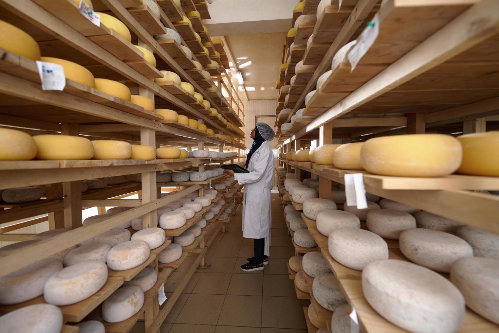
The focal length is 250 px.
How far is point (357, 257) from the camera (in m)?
0.913
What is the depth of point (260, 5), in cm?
306.6
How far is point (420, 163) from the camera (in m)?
0.649
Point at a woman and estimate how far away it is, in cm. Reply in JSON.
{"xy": [257, 195], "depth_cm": 238.0}
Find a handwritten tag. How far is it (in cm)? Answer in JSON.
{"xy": [51, 76], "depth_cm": 78.5}
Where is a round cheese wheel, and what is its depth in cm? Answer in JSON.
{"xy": [433, 248], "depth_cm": 85.0}
